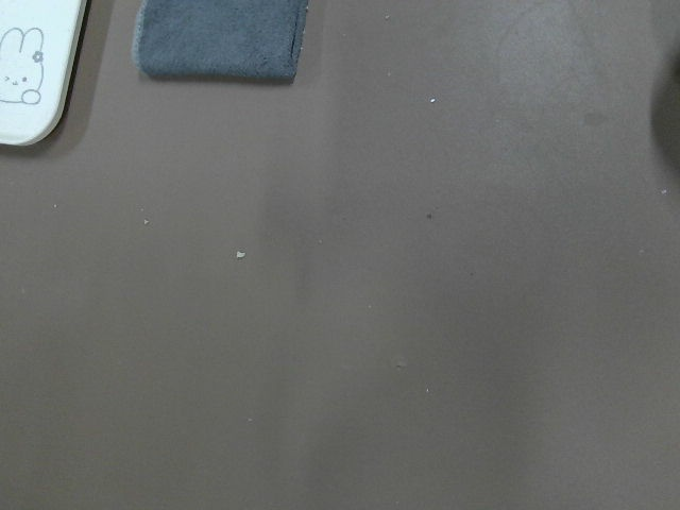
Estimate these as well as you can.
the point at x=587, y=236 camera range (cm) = 28.9
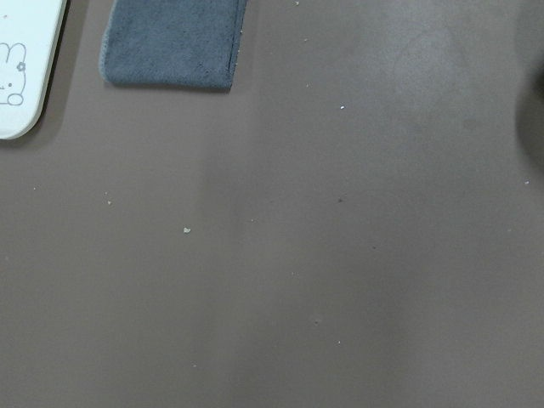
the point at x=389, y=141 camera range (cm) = 30.7
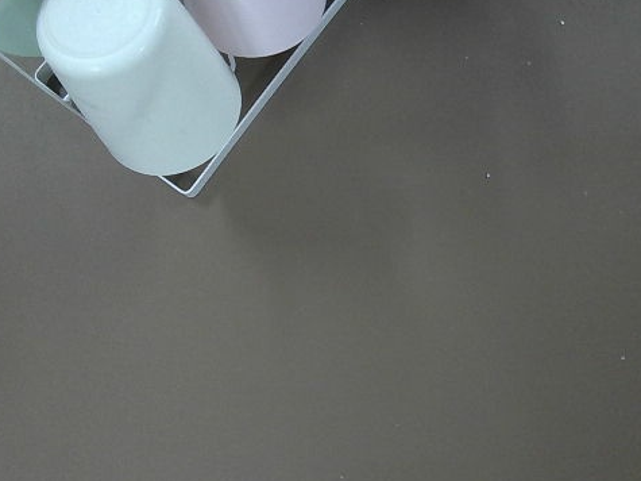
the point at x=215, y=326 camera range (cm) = 38.9
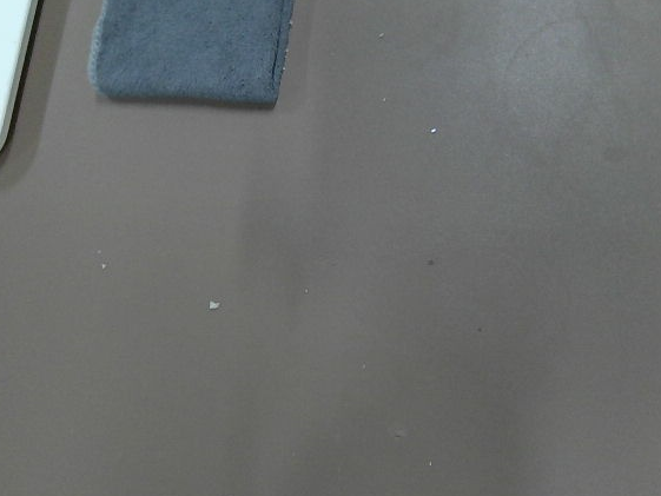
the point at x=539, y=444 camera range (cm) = 27.5
